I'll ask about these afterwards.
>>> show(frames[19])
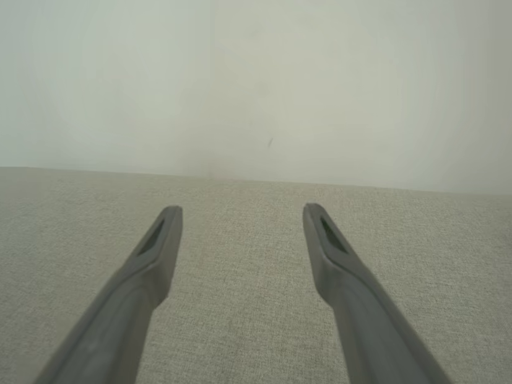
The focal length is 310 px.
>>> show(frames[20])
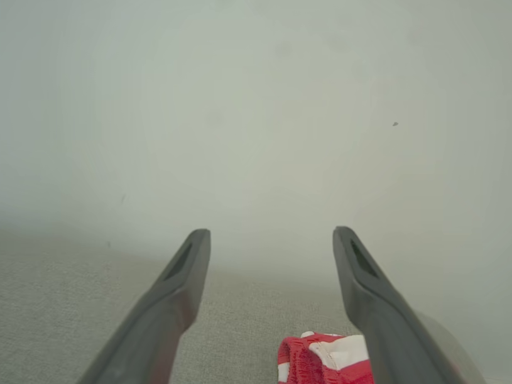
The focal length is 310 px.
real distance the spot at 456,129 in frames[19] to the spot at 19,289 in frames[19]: 558 mm
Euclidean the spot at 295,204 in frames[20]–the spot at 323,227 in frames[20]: 60 mm
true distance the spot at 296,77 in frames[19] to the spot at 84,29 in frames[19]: 373 mm
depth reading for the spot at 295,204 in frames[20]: 469 mm
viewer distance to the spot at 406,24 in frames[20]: 378 mm
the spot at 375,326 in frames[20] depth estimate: 72 mm
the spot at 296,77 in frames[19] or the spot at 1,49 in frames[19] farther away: the spot at 1,49 in frames[19]
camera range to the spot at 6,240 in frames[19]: 290 mm
